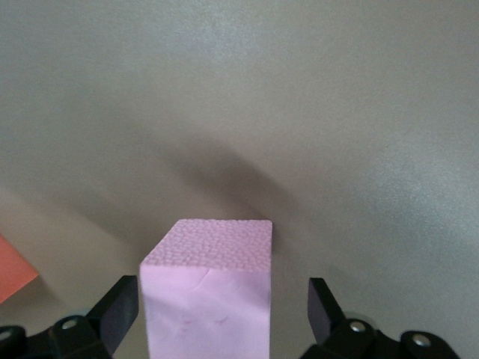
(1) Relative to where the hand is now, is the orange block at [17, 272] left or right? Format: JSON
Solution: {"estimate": "left"}
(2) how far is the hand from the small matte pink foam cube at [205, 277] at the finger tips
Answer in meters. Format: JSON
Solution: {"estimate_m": 0.042}
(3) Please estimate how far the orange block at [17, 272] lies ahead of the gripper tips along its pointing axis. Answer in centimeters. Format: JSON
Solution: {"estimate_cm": 3.3}
